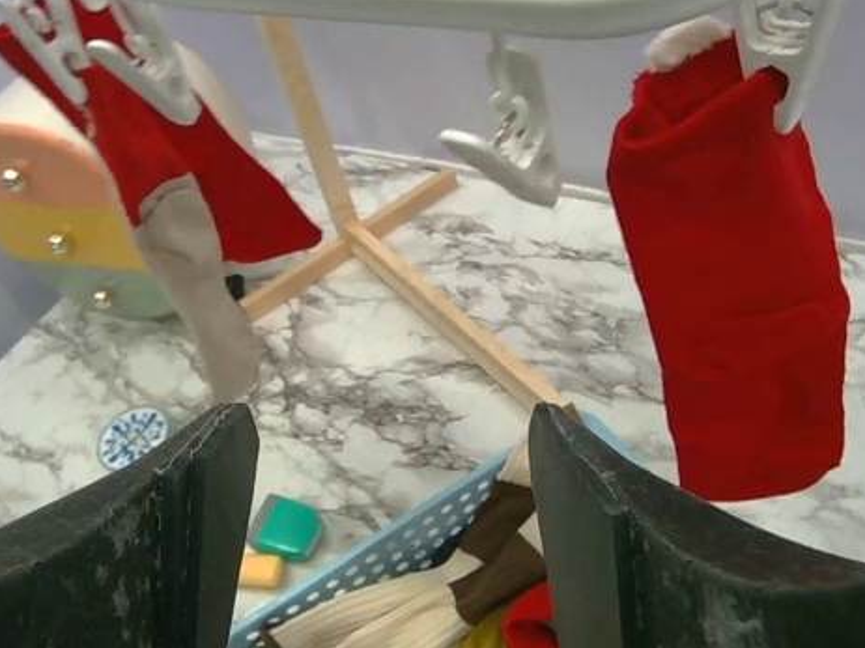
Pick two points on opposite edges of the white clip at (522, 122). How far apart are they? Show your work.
True size ≈ 2.8 cm
Endpoints: (491, 180), (543, 85)
Size in pixels = √((543 - 491)² + (180 - 85)²) = 108 px
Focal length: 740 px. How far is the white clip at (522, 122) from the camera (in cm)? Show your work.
Distance = focal length × true size / size in pixels = 740 × 2.8 / 108 = 19.2 cm
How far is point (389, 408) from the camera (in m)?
0.64
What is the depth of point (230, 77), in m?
0.93
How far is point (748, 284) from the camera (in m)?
0.26
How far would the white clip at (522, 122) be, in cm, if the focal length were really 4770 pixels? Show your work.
Distance = focal length × true size / size in pixels = 4770 × 2.8 / 108 = 123.7 cm
